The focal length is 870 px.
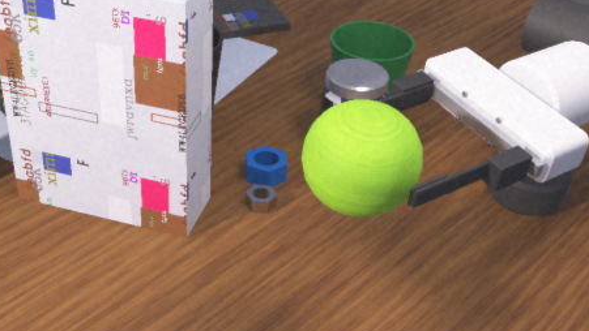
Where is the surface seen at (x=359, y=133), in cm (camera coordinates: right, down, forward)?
(4.0, -1.9, 52.9)

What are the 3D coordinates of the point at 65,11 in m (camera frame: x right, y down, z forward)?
(-0.176, -0.119, 0.663)

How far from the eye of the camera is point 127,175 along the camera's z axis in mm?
742

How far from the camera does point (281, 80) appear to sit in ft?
3.28

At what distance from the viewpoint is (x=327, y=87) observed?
83.9cm

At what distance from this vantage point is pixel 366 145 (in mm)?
526

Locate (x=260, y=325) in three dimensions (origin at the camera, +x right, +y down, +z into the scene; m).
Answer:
(-0.027, 0.127, 0.687)

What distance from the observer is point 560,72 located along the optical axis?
0.62m

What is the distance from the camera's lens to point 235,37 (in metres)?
1.08

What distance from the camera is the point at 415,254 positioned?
0.77 m

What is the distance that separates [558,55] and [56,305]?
0.43m

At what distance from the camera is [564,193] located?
819 millimetres

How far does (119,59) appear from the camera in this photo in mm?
676
